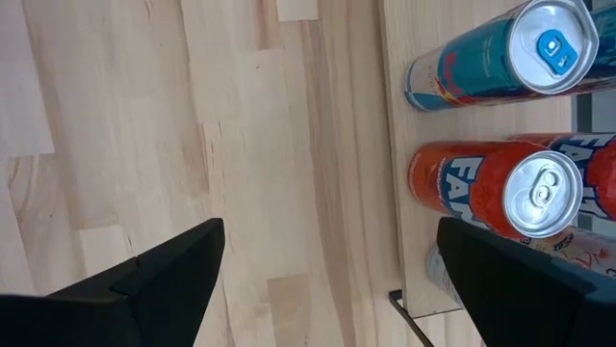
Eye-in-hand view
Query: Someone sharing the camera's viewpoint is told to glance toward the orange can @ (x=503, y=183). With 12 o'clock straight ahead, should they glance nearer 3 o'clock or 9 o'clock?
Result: 3 o'clock
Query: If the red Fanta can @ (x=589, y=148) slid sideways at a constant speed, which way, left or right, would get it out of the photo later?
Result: left
